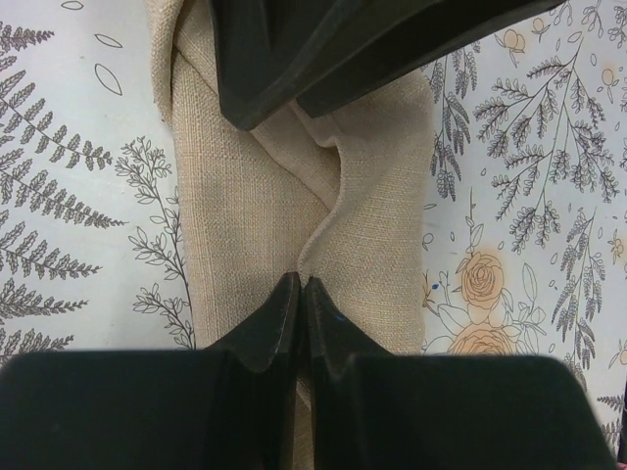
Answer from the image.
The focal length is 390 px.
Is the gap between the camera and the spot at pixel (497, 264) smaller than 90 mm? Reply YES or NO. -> NO
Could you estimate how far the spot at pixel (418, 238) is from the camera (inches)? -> Somewhere near 5.9 in.
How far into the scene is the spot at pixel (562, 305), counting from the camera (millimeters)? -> The depth is 204 mm.
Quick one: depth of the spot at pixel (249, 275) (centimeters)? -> About 14.2 cm.
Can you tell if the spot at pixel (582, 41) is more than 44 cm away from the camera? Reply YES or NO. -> NO
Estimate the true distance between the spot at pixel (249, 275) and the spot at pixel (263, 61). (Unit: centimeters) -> approx 7.6 cm
